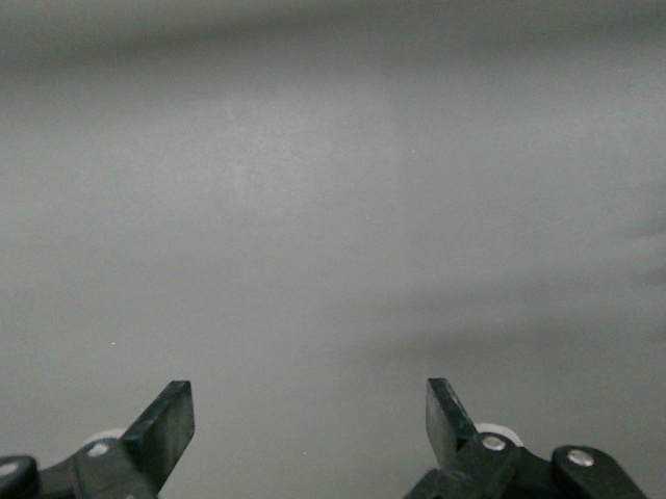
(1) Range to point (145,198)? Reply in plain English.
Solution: Around 55.3 centimetres.
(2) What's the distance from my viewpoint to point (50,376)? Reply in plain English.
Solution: Estimated at 58.6 centimetres.
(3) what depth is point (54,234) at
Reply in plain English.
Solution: Somewhere near 56.3 centimetres.
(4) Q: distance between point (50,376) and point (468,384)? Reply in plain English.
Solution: It's about 60.5 centimetres.
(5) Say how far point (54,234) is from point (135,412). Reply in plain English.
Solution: About 28.0 centimetres.
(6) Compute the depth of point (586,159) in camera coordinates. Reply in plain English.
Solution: Close to 52.5 centimetres.
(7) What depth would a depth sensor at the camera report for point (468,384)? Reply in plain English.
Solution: Estimated at 56.2 centimetres.
